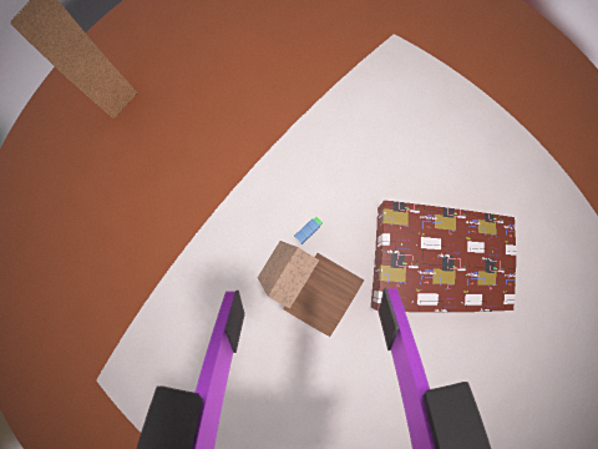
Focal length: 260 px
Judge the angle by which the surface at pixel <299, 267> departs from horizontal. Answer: 24 degrees.
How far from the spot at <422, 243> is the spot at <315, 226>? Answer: 16.1 centimeters.
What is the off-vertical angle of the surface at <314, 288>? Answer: 90 degrees.
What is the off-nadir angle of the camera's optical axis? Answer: 12 degrees.
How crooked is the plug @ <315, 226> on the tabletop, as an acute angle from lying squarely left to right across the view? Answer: 43 degrees.
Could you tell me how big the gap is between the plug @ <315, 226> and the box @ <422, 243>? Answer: 8.5 centimeters.
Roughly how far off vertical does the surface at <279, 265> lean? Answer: 24 degrees.
